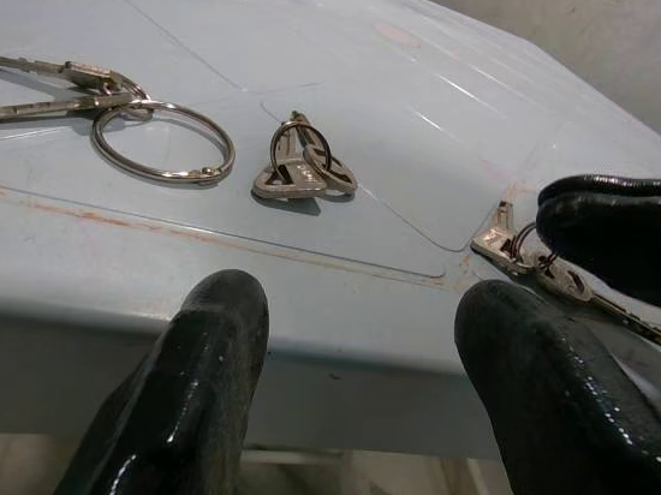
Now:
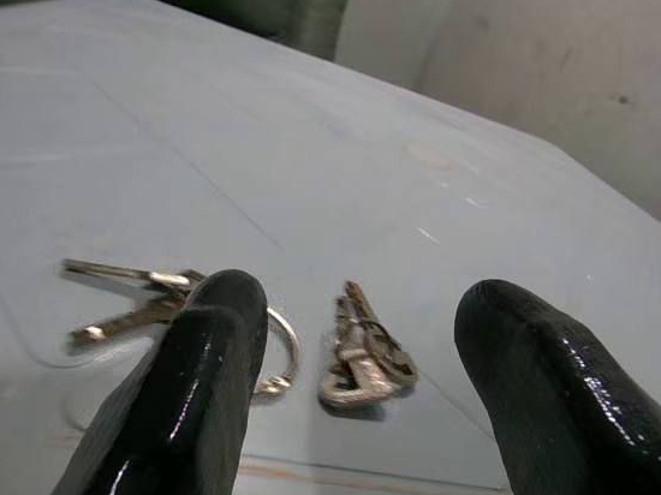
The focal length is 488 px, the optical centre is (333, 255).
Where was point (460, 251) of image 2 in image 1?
[420, 107]
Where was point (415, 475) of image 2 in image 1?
[346, 256]
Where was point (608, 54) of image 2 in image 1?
out of view
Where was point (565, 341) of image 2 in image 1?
on the gripper
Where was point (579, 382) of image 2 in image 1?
on the gripper
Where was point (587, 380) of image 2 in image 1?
on the gripper
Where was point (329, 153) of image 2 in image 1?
[288, 17]
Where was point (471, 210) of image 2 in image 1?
[437, 79]
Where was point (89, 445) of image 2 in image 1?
on the gripper
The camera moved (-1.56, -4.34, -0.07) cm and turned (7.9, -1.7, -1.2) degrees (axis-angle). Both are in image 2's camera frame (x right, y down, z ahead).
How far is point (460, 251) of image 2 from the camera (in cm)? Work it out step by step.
In image 1: (420, 107)
Lens distortion: small
Corrected for the turn = (420, 107) rotated by (-7.9, 1.7, 1.2) degrees = (434, 179)
Disparity in y = 179 - 251 = -72 px
Pixels from centre = 179 - 255 = -76 px
Depth = (focal length · move down - pixels from centre · move ahead) / disparity = (488 · (-4.34) - (-76) · (-0.07)) / (-72) = (-2117.92 - 5.32) / (-72) = -2123.24 / (-72) = 29.5 cm
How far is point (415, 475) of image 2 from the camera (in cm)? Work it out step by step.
In image 1: (346, 256)
Lens distortion: small
Corrected for the turn = (346, 256) rotated by (-7.9, 1.7, 1.2) degrees = (360, 324)
Disparity in y = 324 - 475 = -151 px
Pixels from centre = 324 - 255 = 69 px
Depth = (focal length · move down - pixels from centre · move ahead) / disparity = (488 · (-4.34) - 69 · (-0.07)) / (-151) = (-2117.92 - (-4.83)) / (-151) = -2113.09 / (-151) = 14.0 cm
